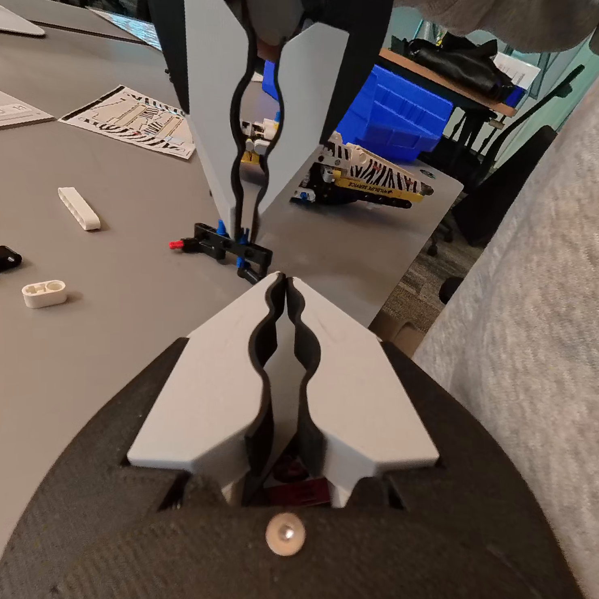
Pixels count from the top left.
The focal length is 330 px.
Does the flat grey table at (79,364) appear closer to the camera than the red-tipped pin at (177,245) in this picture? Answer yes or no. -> yes
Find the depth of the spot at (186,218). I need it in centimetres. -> roughly 23.1 cm
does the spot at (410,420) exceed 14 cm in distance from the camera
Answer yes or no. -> no
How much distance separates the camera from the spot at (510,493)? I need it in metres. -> roughly 0.059 m
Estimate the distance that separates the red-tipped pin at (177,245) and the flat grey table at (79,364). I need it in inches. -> roughly 3.6 in
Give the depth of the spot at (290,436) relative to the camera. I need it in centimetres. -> roughly 13.7 cm
